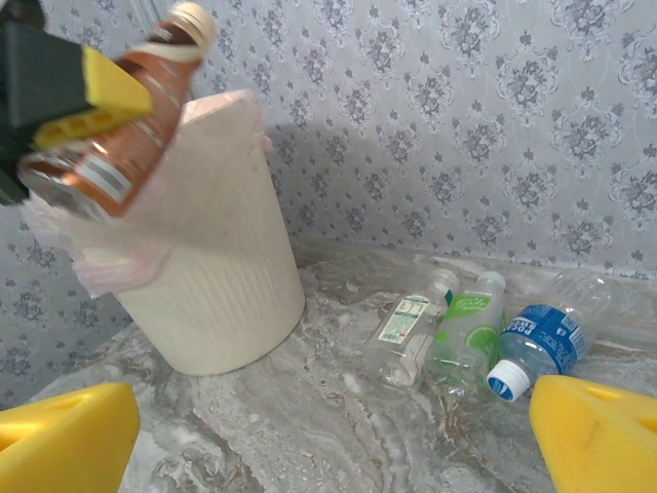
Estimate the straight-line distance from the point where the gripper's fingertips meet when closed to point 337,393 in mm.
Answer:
365

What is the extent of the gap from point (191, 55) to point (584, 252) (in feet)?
1.631

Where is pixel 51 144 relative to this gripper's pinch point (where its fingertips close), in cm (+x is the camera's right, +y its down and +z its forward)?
(-14.6, -8.9, 11.3)

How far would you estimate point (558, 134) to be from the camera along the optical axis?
45.0 centimetres

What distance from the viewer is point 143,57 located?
0.245m

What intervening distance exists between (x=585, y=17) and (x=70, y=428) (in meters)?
0.497

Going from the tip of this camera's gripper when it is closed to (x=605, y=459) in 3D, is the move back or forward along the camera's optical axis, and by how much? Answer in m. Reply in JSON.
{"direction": "back", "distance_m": 0.023}

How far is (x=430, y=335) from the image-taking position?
0.406m

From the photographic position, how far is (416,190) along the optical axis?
1.984 feet

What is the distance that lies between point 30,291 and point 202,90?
457 millimetres

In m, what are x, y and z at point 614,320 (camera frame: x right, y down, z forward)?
(0.300, 0.078, 0.419)

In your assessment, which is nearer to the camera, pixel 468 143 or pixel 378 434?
pixel 378 434

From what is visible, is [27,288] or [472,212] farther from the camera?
[27,288]

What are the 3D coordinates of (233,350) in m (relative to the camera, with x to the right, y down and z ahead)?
(-0.119, 0.128, 0.494)

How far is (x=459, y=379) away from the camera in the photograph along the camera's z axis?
0.371 metres

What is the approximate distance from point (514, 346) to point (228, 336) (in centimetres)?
31.4

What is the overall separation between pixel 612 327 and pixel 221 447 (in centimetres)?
42.7

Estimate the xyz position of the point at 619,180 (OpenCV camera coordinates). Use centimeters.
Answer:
(32.1, -7.4, 43.9)

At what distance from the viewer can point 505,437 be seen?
1.134 ft

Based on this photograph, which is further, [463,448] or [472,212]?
[472,212]

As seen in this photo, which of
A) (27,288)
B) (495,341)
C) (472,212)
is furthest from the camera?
(27,288)

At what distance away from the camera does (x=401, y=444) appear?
36.7cm

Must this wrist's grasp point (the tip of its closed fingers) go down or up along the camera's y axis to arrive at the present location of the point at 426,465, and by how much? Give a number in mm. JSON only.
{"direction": "down", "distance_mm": 154}

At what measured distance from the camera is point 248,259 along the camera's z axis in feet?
1.515

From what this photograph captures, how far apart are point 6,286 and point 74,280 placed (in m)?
0.092

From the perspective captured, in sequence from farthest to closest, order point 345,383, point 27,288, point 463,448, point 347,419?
point 27,288 > point 345,383 > point 347,419 > point 463,448

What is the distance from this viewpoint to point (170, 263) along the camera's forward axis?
414mm
